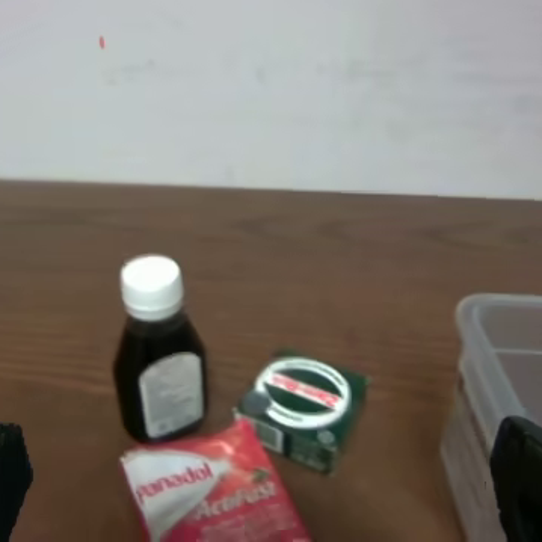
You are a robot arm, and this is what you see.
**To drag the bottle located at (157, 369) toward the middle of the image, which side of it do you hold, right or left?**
Right.

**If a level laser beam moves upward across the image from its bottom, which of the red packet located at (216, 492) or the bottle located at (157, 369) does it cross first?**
The red packet.

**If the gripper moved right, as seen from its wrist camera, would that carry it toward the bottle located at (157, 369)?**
No.

